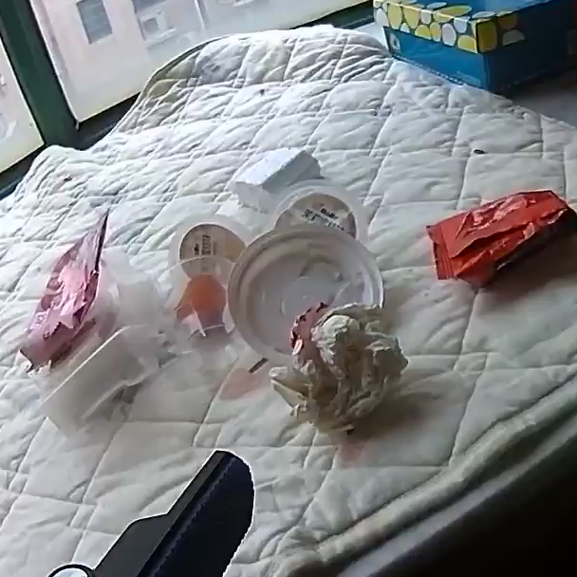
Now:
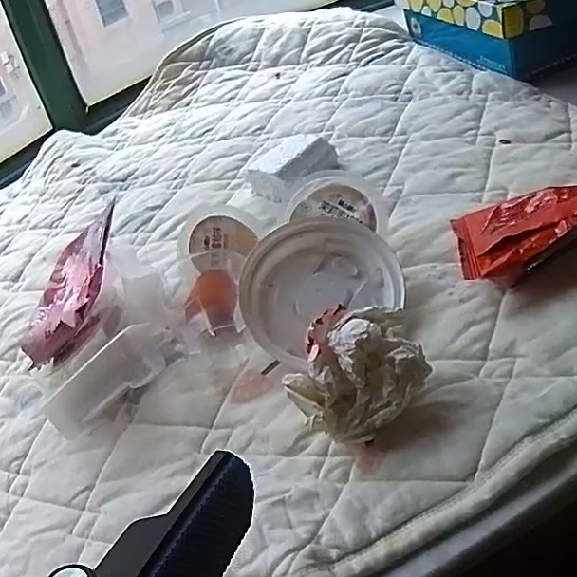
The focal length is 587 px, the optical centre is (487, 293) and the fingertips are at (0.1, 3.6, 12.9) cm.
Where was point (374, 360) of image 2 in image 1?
[354, 353]
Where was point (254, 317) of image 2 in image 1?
[242, 318]
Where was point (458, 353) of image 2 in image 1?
[434, 349]
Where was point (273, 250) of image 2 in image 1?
[260, 255]
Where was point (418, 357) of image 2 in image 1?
[395, 349]
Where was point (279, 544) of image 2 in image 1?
[266, 526]
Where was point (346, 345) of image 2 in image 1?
[328, 339]
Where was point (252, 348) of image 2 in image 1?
[242, 348]
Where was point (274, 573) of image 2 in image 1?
[262, 554]
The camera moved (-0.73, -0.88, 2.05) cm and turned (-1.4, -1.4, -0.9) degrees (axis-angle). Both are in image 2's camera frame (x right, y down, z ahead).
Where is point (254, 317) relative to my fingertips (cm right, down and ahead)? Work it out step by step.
In image 1: (242, 318)
Lens distortion: large, but it mostly cancels out here
Without the rotation = (242, 318) rotated by (1.4, 1.4, 0.9) degrees = (259, 300)
Shift in y = 300 - 317 = -17 px
Pixels from centre = 300 - 293 = 7 px
Depth = (focal length * move down - pixels from centre * move ahead) / shift = (587 * (-0.88) - 7 * 2.05) / (-17) = (-516.56 - 14.35) / (-17) = -530.91 / (-17) = 31.2 cm
Right of the camera: about -13.1 cm
Down from the camera: about 1.4 cm
From the fingertips = (right, down, depth) - fingertips = (-13.1, 1.4, 31.2) - (0.1, 3.6, 12.9) = (-13.2, -2.2, 18.3) cm
Between the fingers? no
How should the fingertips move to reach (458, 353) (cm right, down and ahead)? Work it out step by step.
In image 1: (434, 349)
Lens distortion: small
Without the rotation = (434, 349) rotated by (1.4, 1.4, 0.9) degrees = (448, 334)
Shift in y = 334 - 353 = -19 px
Pixels from centre = 334 - 293 = 41 px
Depth = (focal length * move down - pixels from centre * move ahead) / shift = (587 * (-0.88) - 41 * 2.05) / (-19) = (-516.56 - 84.05) / (-19) = -600.61 / (-19) = 31.6 cm
Right of the camera = (x - centre x) * depth / focal length = (458 - 487) * 31.6 / 587 = -1.6 cm
Down from the camera = (y - centre y) * depth / focal length = (353 - 293) * 31.6 / 587 = 3.2 cm
From the fingertips = (right, down, depth) - fingertips = (-1.6, 3.2, 31.6) - (0.1, 3.6, 12.9) = (-1.7, -0.4, 18.7) cm
Between the fingers? no
